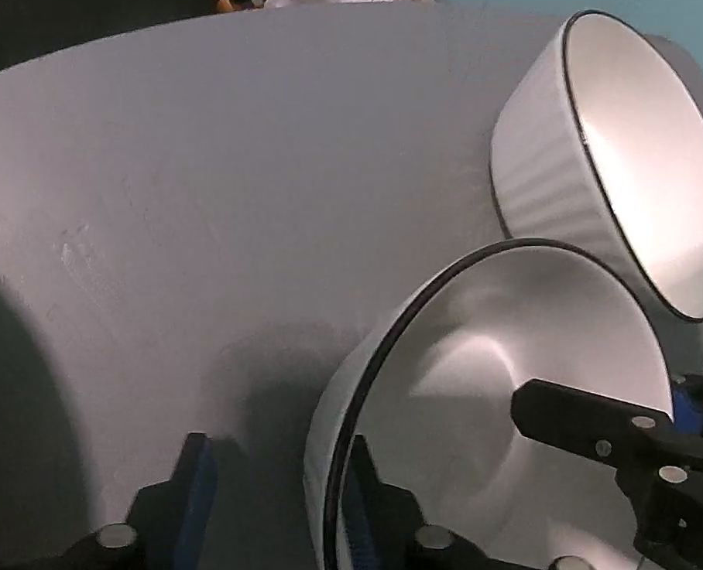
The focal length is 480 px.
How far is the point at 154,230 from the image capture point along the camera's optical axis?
0.128m

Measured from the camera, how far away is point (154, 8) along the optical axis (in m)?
0.359

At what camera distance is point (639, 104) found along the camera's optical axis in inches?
6.44

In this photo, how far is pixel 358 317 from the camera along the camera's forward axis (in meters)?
0.147

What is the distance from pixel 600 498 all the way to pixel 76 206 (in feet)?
0.593

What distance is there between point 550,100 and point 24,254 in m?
0.157

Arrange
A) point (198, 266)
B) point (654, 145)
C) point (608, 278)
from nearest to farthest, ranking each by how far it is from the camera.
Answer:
point (608, 278) → point (198, 266) → point (654, 145)

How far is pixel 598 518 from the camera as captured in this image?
119 millimetres

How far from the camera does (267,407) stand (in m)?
0.133

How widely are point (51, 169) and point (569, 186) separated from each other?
0.491ft

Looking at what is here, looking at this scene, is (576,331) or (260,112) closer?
(576,331)

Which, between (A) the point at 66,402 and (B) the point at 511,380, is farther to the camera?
(B) the point at 511,380

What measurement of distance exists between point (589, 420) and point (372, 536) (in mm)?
68

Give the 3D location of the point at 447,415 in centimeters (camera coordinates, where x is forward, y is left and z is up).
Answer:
(14.2, -3.1, -4.0)

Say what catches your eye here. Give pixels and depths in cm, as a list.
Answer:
- white black-rimmed ceramic bowl [492, 422]: 14.6 cm
- grey table [135, 191]: 12.7 cm

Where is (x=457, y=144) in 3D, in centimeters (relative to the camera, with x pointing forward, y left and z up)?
(17.3, -4.1, 5.3)

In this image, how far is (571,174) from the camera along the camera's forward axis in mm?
119

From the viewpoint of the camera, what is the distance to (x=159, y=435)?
12.0 centimetres
